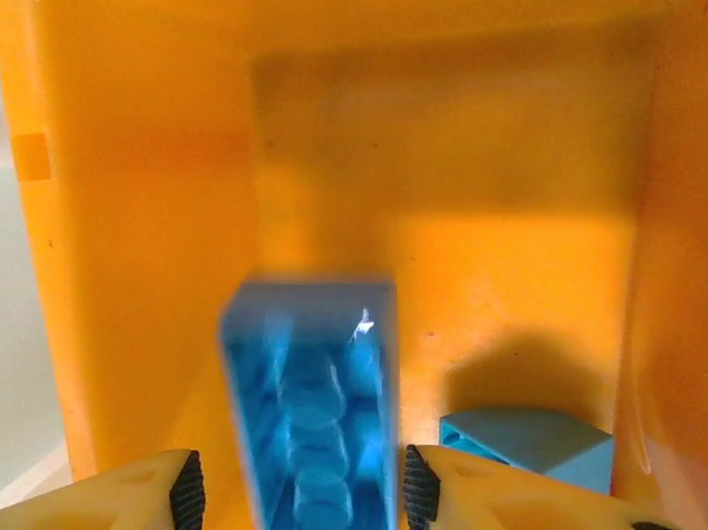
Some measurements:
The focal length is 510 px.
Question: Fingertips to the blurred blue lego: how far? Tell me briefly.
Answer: Something like 2.0 cm.

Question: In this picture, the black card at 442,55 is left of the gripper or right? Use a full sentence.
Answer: I'd need a view that shows the black card, and this one doesn't.

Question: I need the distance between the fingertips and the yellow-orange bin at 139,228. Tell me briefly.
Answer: 5.5 cm in a straight line.

